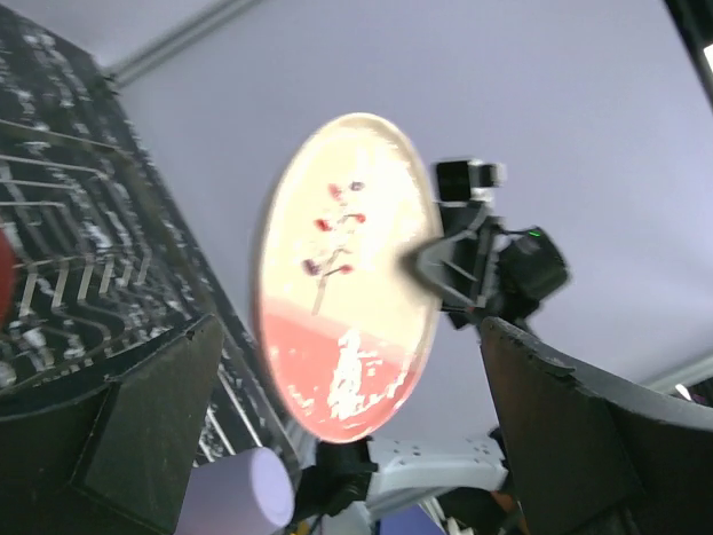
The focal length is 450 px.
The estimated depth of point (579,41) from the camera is 81.7 centimeters.
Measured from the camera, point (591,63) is 82.0 centimeters away.
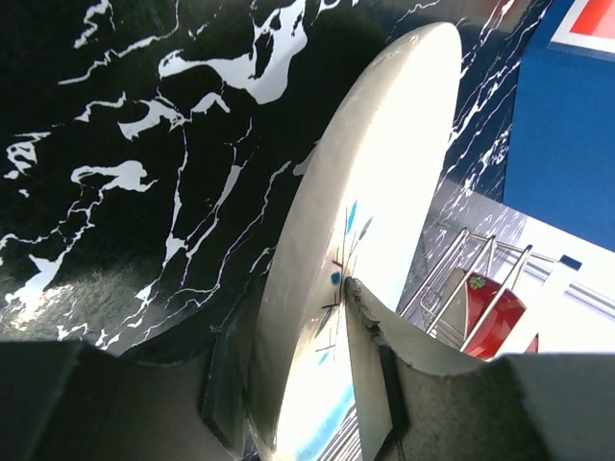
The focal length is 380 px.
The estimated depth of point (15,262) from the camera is 9.9 centimeters.
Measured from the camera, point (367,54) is 16.1 centimeters away.
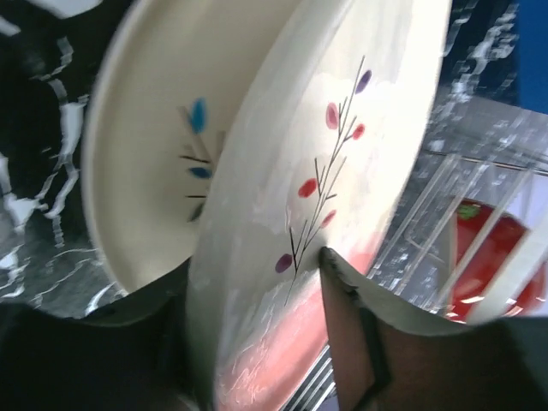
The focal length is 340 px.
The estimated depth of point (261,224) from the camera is 9.3 centimeters.
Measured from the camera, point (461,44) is 24.4 centimeters away.
